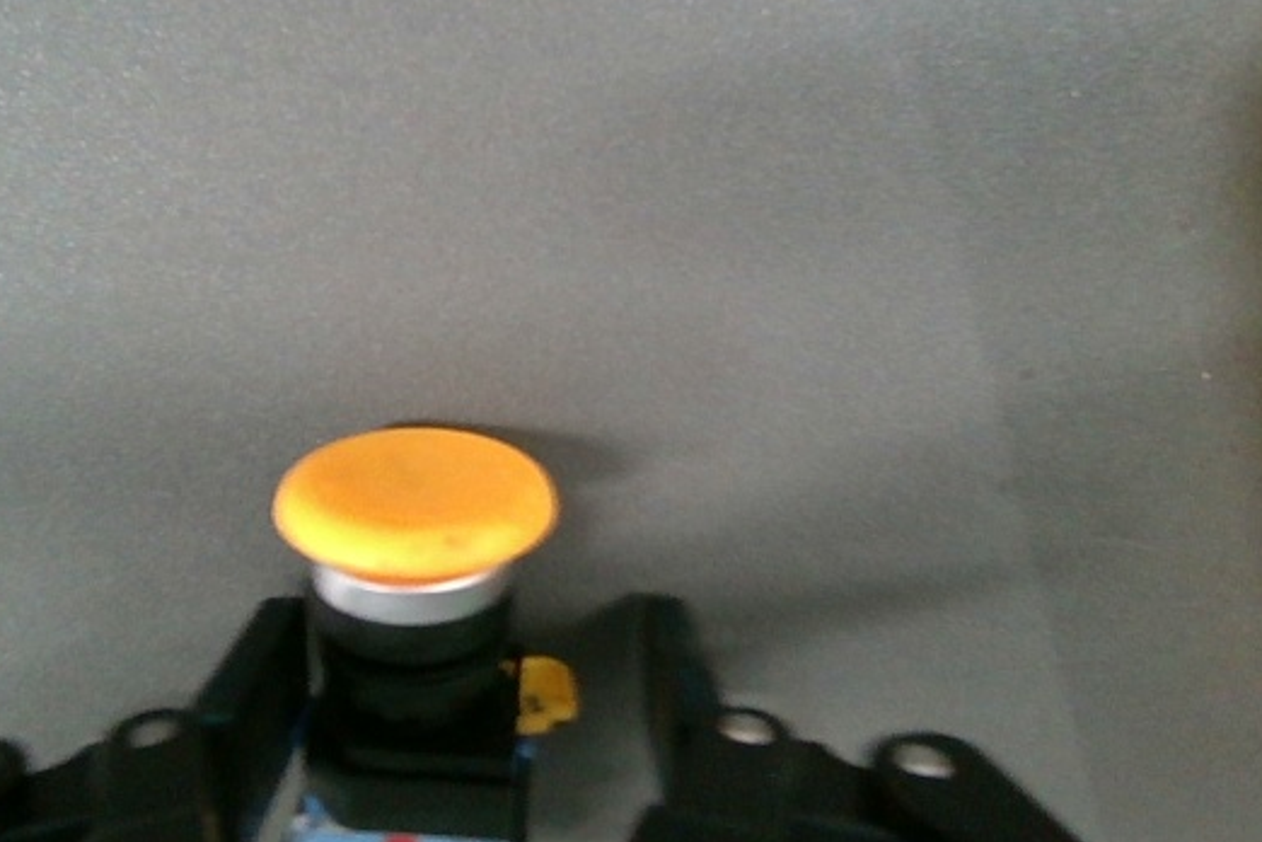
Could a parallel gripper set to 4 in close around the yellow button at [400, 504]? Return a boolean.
true
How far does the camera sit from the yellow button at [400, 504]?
5.1 in
